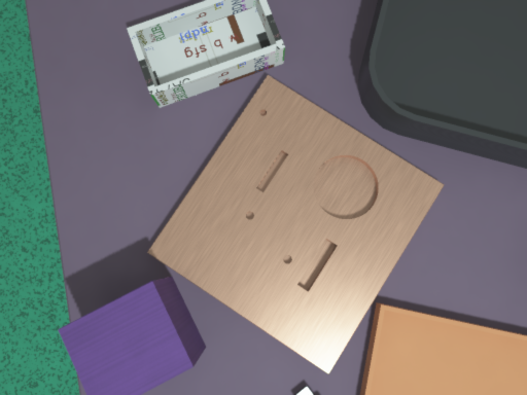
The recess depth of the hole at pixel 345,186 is 0.007 meters.
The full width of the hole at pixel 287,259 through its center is 0.006 meters.
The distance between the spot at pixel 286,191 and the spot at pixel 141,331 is 0.135 meters.
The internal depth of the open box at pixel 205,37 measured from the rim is 0.023 meters.
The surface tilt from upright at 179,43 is 90°.
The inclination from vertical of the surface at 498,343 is 90°.
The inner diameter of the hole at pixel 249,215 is 0.006 meters.
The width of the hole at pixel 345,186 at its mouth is 0.047 meters.
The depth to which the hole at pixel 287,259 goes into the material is 0.006 meters.
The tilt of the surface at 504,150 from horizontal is 90°.
